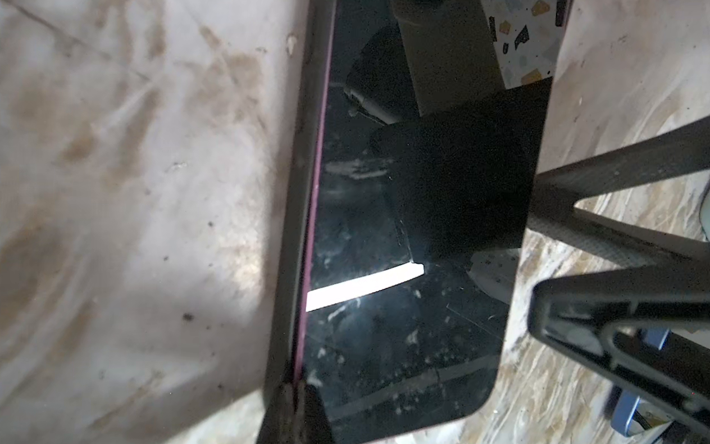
Give me the depth of the point at column 84, row 376. Use a full sentence. Looking through the camera, the point at column 84, row 376 is about 7.7cm away.
the depth at the point at column 283, row 387? Use a full sentence. From the lens, the point at column 283, row 387 is about 9.3cm away.
Which is nearer to us in this shot, the point at column 77, row 270 or the point at column 654, row 251? Use a full sentence. In this photo, of the point at column 77, row 270 and the point at column 654, row 251, the one closer to the camera is the point at column 77, row 270.
How far is the point at column 17, row 8 from me, looking through this camera? Use a full sentence. The photo places the point at column 17, row 8 at a depth of 5.4cm.
The point at column 433, row 348 is less than 30cm from camera, true? Yes or no? Yes.
Work out how far the point at column 5, row 273 is from the camera's viewpoint. Answer in a sentence. The distance between the camera and the point at column 5, row 273 comes out to 6.4cm.
